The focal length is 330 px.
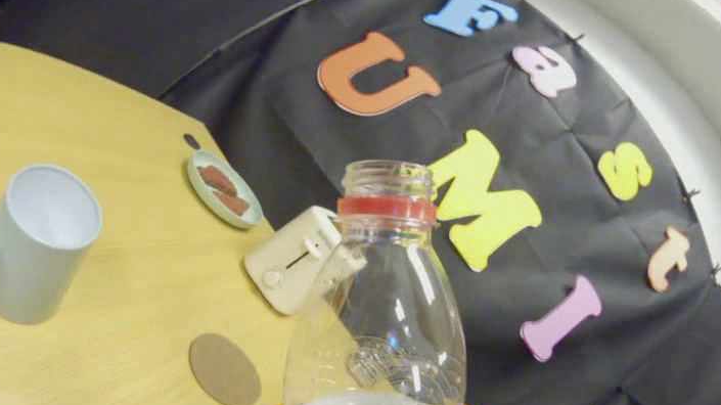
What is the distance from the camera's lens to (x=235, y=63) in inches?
37.21

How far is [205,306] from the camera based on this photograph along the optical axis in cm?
35.7

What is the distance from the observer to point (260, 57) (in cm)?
94.8

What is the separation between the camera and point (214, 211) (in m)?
0.574

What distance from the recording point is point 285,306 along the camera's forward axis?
483 mm

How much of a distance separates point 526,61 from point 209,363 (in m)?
1.276

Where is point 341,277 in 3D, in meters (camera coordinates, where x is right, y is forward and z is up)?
(-0.006, 0.098, -0.026)

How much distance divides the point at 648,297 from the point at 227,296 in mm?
1290

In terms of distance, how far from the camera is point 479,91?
949 millimetres

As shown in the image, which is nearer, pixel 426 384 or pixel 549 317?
pixel 426 384

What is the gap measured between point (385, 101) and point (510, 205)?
48.2 cm

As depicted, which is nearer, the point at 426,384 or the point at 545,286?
the point at 426,384

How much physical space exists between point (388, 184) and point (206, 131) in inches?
38.13

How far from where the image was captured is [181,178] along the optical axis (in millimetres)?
573

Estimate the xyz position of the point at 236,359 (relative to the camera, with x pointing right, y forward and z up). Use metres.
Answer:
(-0.144, 0.320, -0.195)

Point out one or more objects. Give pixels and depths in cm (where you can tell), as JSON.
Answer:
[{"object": "pale yellow wood-grain tabletop", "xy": [43, 376]}, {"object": "flat round brown coaster", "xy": [225, 370], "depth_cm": 28.9}, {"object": "small cream boxy toy toaster", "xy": [297, 262], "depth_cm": 47.5}, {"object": "small pale green round dish", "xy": [225, 188], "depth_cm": 67.8}]

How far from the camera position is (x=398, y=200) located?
0.098 meters

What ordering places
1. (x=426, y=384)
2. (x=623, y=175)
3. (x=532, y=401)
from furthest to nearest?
(x=623, y=175) > (x=532, y=401) > (x=426, y=384)
